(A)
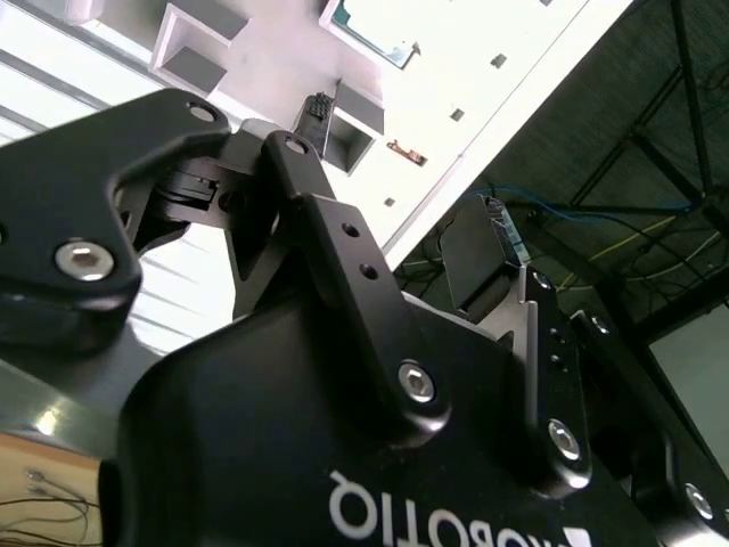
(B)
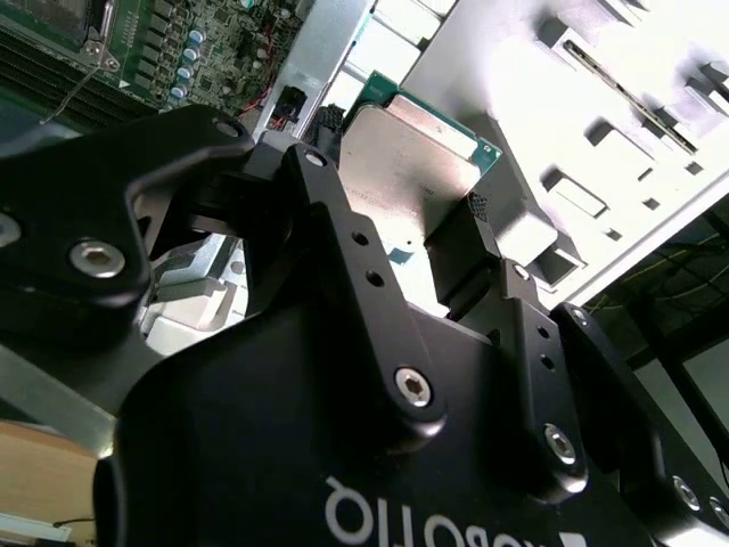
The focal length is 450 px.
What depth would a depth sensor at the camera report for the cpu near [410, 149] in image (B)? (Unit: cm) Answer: 14.5
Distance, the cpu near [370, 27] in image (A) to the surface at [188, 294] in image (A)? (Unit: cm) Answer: 28.7
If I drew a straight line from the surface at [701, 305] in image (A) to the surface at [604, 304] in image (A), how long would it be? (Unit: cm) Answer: 34.8
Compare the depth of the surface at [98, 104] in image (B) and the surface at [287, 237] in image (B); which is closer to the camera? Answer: surface at [287, 237] in image (B)
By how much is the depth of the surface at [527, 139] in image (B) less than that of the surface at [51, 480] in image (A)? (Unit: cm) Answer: 58.7
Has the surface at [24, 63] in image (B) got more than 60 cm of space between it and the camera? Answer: no
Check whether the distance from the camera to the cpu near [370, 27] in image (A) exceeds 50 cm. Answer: no
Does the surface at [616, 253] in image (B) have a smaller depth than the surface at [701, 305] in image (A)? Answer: yes
